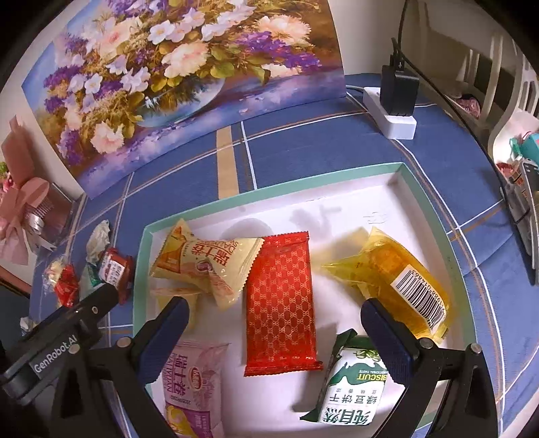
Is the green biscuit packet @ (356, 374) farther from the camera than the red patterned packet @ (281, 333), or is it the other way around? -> red patterned packet
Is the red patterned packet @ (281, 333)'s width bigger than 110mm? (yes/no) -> no
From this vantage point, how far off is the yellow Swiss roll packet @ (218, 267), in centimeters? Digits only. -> 15.6
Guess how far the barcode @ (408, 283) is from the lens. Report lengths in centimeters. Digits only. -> 10.7
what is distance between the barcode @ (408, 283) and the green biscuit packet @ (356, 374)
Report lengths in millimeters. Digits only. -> 69
